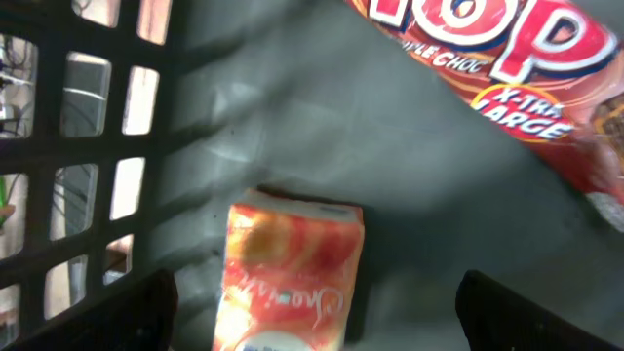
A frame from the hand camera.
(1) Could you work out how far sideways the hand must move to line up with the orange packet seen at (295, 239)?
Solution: left by 0.2 inches
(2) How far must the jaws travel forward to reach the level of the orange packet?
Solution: about 0.9 inches
